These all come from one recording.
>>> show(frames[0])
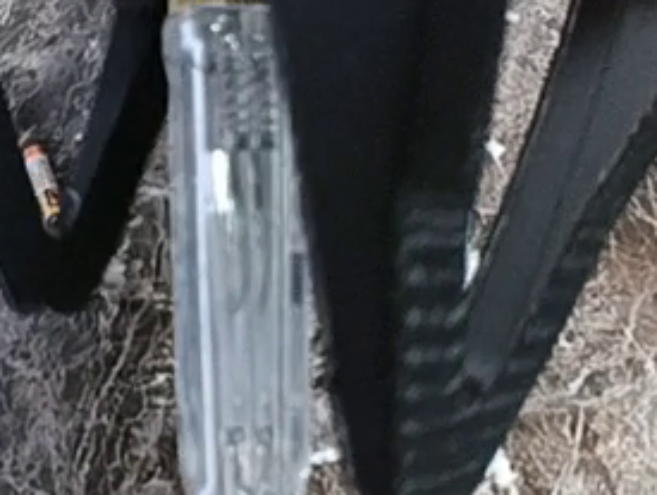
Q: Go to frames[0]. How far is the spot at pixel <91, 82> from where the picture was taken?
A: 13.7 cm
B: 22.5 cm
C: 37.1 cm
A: C
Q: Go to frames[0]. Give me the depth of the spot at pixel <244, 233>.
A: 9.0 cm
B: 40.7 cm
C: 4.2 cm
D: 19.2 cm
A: A
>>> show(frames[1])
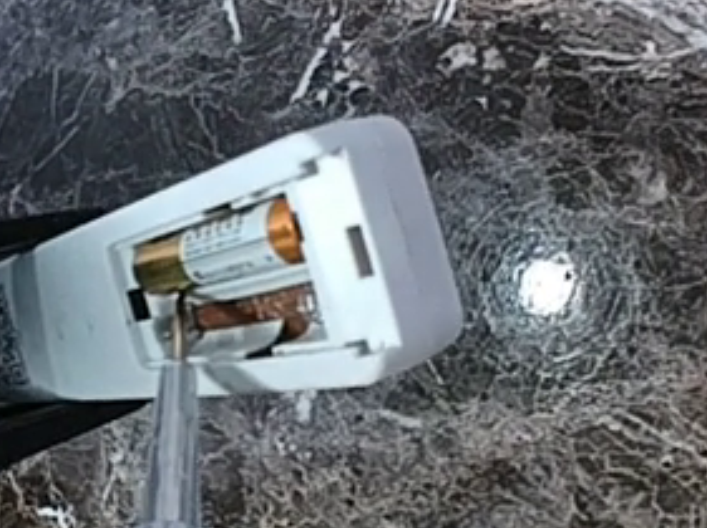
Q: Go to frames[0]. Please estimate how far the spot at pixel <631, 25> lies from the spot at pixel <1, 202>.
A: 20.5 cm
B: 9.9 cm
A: B
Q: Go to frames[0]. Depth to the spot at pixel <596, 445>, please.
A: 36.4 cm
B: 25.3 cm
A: B
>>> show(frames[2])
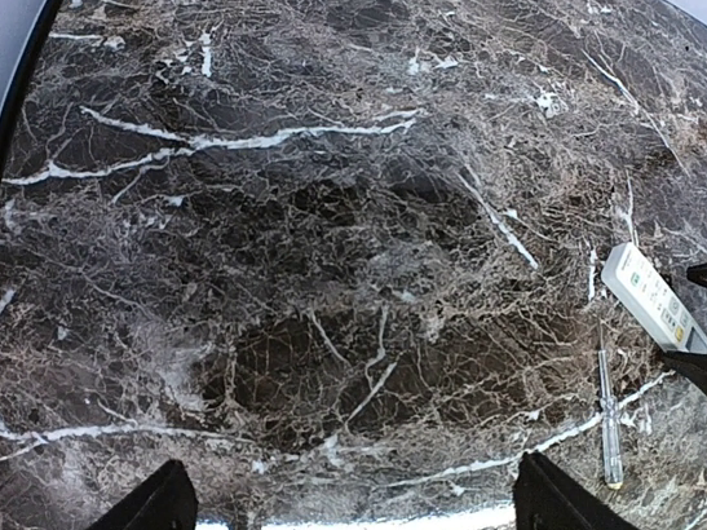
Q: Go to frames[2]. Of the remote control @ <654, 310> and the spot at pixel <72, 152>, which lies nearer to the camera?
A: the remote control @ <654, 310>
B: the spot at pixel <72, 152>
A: B
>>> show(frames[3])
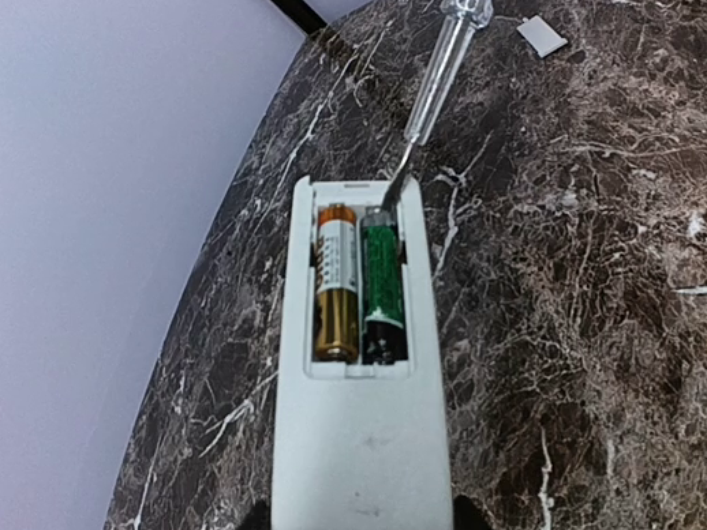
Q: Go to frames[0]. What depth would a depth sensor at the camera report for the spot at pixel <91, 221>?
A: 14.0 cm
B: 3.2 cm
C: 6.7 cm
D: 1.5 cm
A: A
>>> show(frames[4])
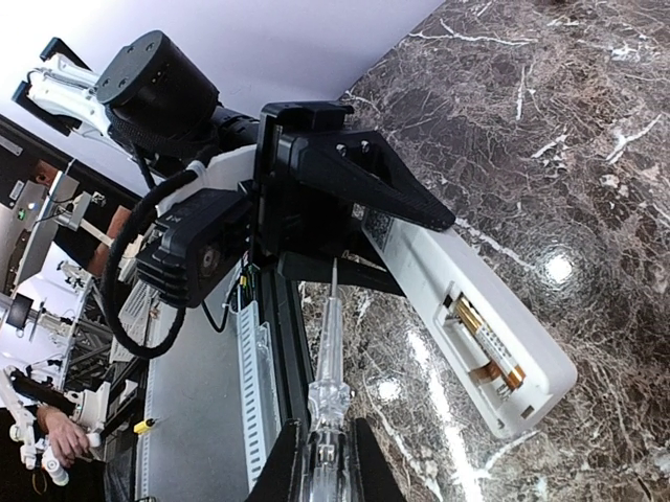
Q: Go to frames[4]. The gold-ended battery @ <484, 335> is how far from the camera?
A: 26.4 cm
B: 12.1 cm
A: B
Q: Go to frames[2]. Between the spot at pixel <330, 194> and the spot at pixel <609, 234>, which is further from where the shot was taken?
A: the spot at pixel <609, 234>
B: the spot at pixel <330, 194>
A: A
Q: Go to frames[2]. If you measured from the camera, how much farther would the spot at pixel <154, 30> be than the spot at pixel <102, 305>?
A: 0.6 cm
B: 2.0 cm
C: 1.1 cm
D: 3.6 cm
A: D
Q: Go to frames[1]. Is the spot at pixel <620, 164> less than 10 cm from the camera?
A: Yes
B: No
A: B
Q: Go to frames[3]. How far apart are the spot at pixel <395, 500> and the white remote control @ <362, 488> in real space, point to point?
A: 0.7 cm
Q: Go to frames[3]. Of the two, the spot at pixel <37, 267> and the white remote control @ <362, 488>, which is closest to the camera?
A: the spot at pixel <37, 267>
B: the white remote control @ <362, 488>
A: B
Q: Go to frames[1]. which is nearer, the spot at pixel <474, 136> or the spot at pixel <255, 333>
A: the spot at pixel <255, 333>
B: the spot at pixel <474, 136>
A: A
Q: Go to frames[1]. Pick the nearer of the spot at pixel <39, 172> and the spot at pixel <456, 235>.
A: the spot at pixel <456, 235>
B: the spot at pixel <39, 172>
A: A
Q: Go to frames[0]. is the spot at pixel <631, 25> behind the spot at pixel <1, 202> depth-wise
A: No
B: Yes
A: A
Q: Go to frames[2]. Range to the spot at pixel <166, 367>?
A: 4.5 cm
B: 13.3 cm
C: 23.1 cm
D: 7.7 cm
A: C
